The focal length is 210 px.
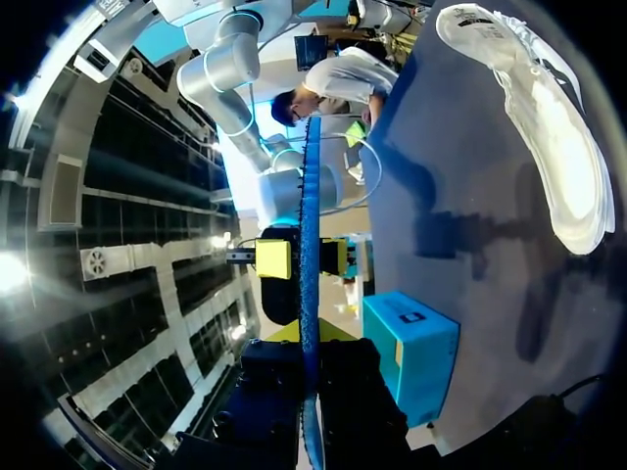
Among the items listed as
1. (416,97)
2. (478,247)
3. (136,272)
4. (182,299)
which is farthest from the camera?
(182,299)

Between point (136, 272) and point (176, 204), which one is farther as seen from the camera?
point (176, 204)

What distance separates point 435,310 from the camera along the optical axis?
0.426 metres

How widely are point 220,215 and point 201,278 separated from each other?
159.1 cm

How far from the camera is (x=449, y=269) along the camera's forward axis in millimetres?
374

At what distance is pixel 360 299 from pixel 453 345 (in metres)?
1.458

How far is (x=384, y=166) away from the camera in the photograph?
2.281 feet

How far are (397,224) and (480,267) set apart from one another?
1.297ft

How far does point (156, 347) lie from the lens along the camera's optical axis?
232.2cm

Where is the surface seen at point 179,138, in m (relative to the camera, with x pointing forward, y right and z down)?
(3.241, -2.699, -2.072)

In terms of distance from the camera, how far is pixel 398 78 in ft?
1.374

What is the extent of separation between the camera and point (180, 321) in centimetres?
301.8

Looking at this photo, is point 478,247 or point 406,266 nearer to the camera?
point 478,247

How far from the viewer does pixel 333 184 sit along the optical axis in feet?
1.259

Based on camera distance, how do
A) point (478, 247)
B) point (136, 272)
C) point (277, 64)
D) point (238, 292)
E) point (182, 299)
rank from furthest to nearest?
1. point (238, 292)
2. point (182, 299)
3. point (136, 272)
4. point (277, 64)
5. point (478, 247)

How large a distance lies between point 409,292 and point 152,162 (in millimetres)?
4014

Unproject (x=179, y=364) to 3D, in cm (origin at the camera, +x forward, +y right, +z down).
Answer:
(268.1, -239.1, 226.9)

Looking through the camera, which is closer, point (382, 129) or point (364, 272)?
point (382, 129)

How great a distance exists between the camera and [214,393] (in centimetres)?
325.8

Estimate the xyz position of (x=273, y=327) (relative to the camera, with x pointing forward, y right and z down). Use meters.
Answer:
(2.641, -0.520, 1.208)

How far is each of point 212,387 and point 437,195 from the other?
5.025 m

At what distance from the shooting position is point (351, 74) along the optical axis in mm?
762

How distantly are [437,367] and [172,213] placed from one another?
13.384 ft
